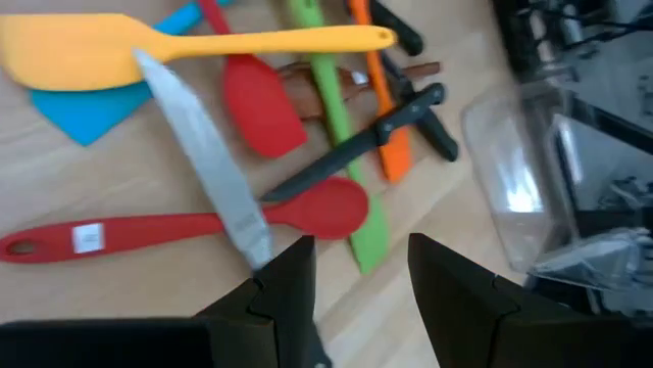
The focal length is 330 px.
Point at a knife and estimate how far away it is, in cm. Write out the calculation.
Pixel: (209, 174)
Endpoints: (191, 163), (226, 145)
Size in pixels = √((226 − 191)² + (163 − 145)²) = 39 px
Actual size ≈ 2.1 cm
Depth = focal length × actual size ÷ size in pixels = 330 × 2.1 ÷ 39 = 17.8 cm
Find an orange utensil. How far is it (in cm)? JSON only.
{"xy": [383, 102], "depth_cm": 27.1}
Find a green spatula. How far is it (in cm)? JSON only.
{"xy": [333, 103], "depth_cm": 22.4}
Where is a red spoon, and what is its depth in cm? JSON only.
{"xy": [194, 220], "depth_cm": 17.8}
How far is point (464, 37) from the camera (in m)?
0.398
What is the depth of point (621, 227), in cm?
45.0
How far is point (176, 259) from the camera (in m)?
0.183
